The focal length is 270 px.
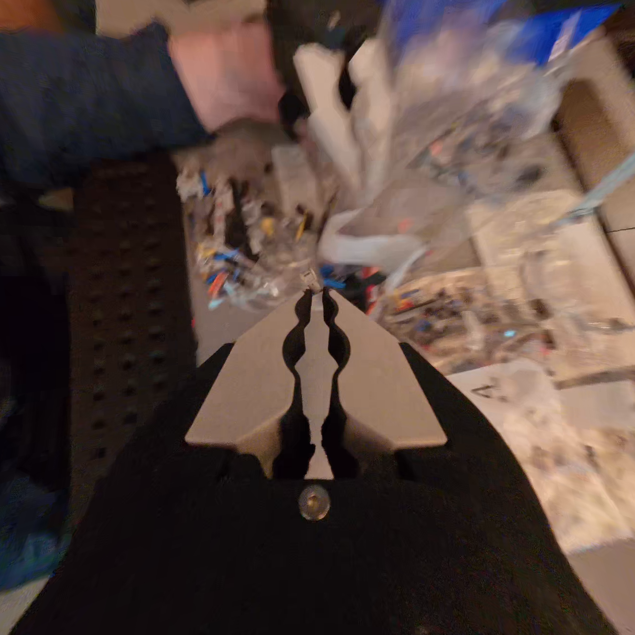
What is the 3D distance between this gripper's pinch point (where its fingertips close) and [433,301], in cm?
16.8

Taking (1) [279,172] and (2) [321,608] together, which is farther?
(1) [279,172]

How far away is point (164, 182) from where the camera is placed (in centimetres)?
27.4

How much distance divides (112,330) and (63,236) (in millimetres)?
251

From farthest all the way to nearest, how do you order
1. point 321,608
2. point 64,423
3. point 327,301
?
point 64,423 → point 327,301 → point 321,608

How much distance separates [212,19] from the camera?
1.182 ft

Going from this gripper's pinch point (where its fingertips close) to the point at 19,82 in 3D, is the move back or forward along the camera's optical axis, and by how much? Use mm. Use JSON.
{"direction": "forward", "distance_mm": 65}

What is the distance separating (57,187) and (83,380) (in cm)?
21.4

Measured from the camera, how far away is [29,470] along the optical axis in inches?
11.43

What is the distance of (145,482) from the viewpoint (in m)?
0.06

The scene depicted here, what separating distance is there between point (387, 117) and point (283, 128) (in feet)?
0.60

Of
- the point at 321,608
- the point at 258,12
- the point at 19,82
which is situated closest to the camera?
the point at 321,608

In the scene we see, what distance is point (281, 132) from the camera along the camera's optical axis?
1.063 ft

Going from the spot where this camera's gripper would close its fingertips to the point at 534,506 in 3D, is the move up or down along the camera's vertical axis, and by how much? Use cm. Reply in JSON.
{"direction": "down", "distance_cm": 5.2}

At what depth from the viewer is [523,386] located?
9.33 inches

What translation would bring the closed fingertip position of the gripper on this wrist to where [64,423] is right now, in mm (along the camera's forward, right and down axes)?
(173, -310, 144)

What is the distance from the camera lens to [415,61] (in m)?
0.33

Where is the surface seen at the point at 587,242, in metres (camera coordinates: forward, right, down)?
(0.330, 0.335, -0.093)

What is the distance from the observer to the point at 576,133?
1.244ft

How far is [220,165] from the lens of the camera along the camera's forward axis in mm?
304

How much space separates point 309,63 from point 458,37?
0.908ft

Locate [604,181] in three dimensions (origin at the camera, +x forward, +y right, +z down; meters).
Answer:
(0.265, 0.286, -0.135)

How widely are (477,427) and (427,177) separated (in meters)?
0.34

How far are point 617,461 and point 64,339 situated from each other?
25.19 inches

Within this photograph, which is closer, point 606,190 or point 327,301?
point 327,301

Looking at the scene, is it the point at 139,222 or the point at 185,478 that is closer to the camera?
the point at 185,478

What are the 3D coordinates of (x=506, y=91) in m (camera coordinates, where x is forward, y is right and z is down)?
(0.298, 0.212, -0.253)
